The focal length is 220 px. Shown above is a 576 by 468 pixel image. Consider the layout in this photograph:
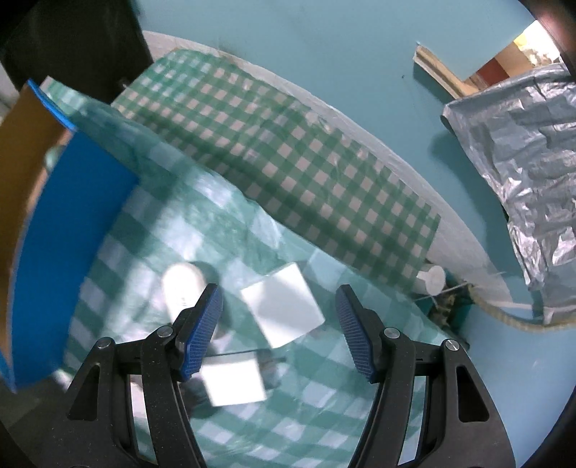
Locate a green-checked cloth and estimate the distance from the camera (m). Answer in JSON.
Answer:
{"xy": [288, 151], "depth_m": 0.552}

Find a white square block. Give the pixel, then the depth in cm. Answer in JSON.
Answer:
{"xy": [283, 304], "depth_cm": 16.9}

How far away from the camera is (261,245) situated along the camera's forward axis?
0.200m

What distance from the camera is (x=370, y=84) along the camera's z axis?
0.390 m

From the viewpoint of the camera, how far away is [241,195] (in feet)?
0.669

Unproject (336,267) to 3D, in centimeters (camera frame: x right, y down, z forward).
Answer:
(5.5, 3.3, 20.5)

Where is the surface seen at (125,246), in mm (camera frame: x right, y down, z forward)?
(-153, 14, 183)

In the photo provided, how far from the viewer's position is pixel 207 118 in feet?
1.836

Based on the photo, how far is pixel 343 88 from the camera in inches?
17.62

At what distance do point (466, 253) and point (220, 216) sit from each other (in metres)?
0.906

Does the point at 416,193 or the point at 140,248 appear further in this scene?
the point at 416,193

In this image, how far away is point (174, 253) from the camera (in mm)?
190

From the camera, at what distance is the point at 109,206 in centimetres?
16.5

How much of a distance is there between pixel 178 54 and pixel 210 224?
2.584ft

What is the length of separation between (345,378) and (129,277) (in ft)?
0.810

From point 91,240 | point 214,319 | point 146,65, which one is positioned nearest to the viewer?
point 214,319

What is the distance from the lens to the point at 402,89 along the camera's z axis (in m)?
0.344

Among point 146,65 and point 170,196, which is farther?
point 146,65

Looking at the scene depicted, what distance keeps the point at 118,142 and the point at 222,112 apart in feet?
1.466
